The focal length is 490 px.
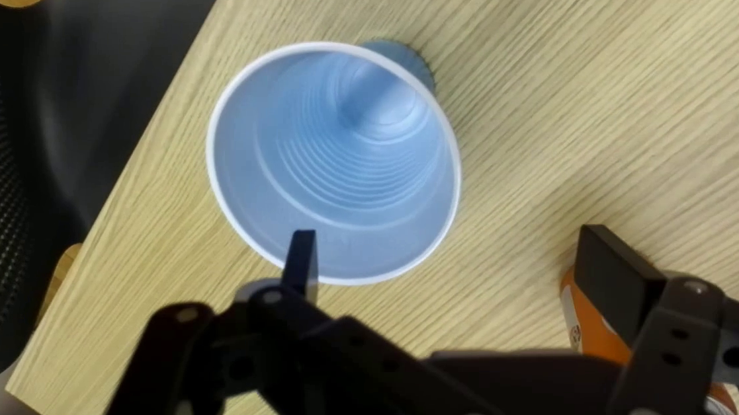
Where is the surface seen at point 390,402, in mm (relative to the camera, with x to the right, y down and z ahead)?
(3, 31, 78)

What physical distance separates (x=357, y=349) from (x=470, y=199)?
0.211 metres

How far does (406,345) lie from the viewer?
0.346m

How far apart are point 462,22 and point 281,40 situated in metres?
0.104

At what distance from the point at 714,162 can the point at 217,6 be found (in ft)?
0.934

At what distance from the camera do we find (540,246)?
0.292m

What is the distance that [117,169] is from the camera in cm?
63.8

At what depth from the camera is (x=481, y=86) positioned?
26.4 centimetres

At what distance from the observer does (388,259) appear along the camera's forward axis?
186 millimetres

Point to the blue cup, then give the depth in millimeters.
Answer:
(338,170), 242 millimeters

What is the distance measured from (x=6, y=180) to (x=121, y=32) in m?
0.234

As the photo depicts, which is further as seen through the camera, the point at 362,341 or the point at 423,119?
the point at 423,119

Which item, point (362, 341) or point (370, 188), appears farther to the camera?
point (370, 188)

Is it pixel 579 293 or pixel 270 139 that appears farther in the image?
pixel 579 293

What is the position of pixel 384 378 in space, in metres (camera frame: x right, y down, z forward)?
(0.003, 0.029, 0.084)

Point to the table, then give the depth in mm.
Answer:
[558, 124], 263 mm

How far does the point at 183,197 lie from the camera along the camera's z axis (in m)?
0.341

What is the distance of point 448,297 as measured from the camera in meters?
0.321

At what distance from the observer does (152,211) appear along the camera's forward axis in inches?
13.94
